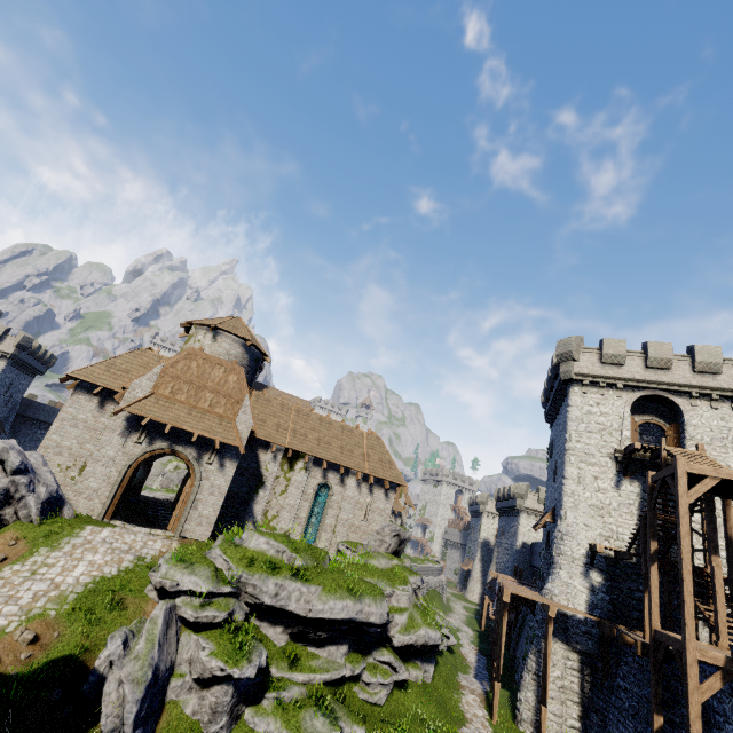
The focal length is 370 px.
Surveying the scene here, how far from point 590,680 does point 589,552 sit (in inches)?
234

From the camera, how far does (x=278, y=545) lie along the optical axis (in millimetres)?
15344

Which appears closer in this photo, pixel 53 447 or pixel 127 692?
pixel 127 692

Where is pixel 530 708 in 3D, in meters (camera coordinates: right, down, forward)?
(8.19, 17.04, 18.27)

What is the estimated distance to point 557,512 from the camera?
24.4m

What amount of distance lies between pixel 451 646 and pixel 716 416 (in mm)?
23767

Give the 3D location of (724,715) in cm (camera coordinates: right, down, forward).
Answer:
(1112, 1084, 1139)

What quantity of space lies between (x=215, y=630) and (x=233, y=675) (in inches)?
70.1

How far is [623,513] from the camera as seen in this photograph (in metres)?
21.7

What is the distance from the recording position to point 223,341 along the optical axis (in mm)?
24250

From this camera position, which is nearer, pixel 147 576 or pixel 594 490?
pixel 147 576

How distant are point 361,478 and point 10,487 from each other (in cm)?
1805

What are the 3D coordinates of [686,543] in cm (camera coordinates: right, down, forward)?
(1103, 610, 1262)

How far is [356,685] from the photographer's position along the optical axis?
50.6 ft

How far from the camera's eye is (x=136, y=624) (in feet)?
37.2

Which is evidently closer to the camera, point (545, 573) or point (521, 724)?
point (521, 724)

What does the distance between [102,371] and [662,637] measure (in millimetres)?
28283

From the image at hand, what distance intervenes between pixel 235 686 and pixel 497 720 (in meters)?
15.1

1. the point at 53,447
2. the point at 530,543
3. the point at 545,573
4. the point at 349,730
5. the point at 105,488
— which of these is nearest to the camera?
the point at 349,730

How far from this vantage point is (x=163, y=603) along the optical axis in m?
11.7

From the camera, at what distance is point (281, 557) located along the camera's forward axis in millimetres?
15156

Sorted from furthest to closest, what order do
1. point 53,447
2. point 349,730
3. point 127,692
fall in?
1. point 53,447
2. point 349,730
3. point 127,692

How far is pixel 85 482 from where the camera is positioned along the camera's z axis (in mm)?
16844
